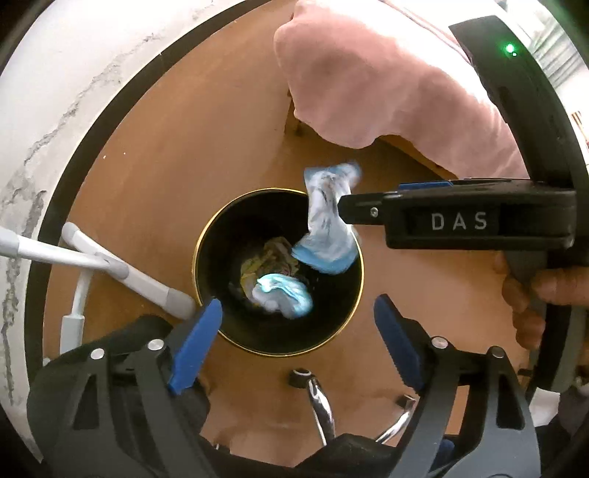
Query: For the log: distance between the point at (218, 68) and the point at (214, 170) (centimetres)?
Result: Roughly 47.7 centimetres.
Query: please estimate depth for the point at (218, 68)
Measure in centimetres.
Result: Roughly 64.6 centimetres.
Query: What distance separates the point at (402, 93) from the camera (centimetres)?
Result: Close to 27.2 centimetres.
